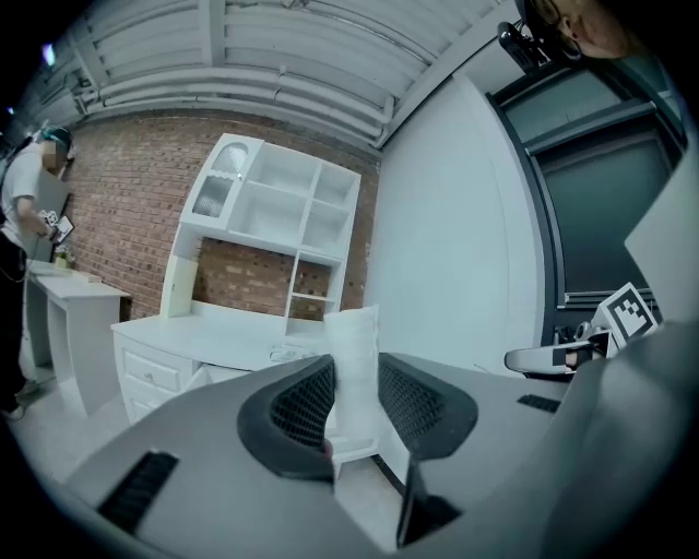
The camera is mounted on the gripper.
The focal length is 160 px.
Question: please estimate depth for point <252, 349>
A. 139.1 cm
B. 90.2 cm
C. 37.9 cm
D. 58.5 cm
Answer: D

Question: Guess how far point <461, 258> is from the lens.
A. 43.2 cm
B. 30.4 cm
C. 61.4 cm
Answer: C

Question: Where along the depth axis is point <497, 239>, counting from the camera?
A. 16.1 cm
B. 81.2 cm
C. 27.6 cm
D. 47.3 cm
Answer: D

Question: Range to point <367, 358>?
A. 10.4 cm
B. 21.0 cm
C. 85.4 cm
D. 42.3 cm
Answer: A

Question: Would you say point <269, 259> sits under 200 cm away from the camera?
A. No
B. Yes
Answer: B

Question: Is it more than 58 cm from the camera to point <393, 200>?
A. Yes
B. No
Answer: A

